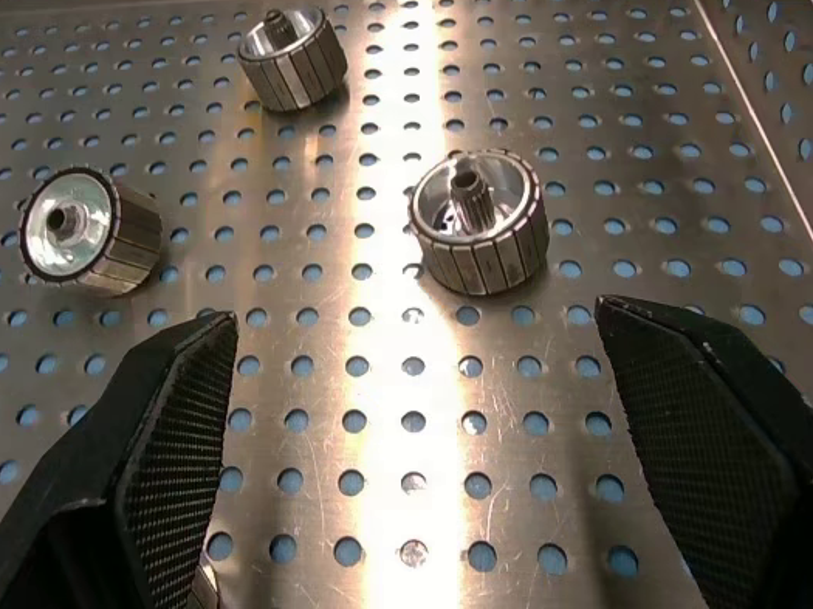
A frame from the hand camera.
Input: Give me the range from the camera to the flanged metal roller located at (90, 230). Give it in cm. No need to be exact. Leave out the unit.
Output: 18
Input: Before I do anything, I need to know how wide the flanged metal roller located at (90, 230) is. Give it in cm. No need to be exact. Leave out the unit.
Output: 4
